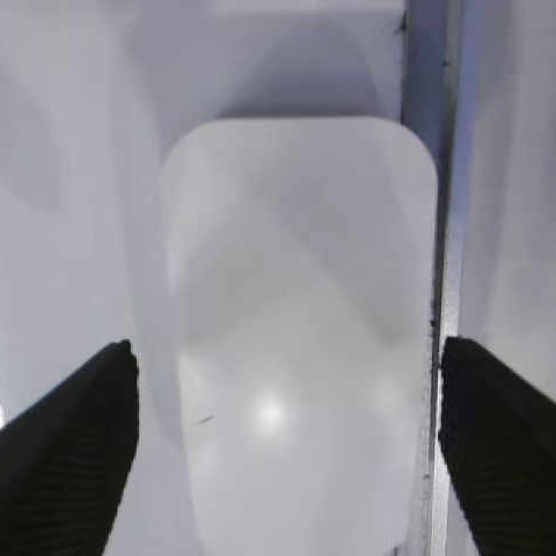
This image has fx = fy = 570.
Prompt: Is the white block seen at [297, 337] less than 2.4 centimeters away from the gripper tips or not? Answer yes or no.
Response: Yes

